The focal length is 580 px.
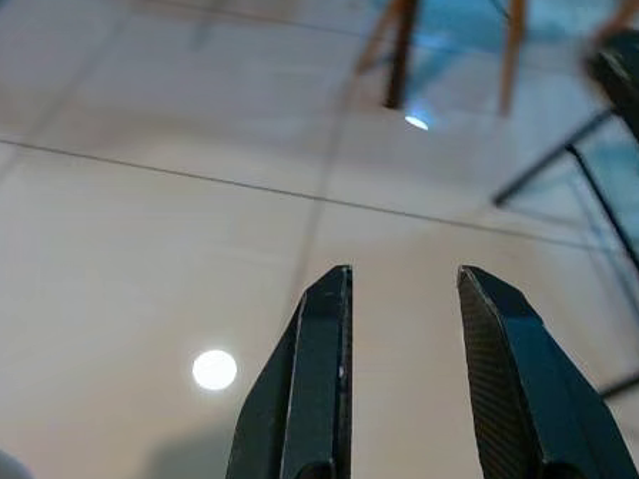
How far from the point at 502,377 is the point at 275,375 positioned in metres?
0.032

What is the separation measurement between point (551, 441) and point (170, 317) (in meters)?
0.882

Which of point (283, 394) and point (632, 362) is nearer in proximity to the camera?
point (283, 394)

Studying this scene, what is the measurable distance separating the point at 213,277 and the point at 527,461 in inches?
35.45

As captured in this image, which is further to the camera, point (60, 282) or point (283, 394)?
point (60, 282)

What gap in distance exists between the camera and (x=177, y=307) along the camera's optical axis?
917 mm

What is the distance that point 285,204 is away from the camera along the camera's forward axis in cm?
104.8

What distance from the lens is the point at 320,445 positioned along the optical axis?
0.233ft

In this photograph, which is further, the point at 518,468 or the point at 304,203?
the point at 304,203

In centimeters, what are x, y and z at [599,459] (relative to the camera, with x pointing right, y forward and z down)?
(3.3, 6.7, 2.6)

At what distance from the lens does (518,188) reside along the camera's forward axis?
102.3cm

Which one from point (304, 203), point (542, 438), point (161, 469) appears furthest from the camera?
point (304, 203)

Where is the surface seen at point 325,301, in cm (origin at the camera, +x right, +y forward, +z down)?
(0.1, 8.8, 0.9)

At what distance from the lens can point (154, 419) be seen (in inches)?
32.56

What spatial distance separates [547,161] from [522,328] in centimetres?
96.2

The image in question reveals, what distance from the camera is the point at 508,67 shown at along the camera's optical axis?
118.0cm

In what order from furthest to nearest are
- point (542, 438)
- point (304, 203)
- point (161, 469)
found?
1. point (304, 203)
2. point (161, 469)
3. point (542, 438)

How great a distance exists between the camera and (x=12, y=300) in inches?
36.42

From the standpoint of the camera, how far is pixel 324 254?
3.235 ft

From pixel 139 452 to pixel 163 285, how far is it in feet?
0.823

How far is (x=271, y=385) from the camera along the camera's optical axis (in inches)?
3.09

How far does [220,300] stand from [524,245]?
1.753ft

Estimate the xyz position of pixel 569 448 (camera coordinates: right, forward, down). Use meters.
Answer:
(0.030, 0.068, 0.025)
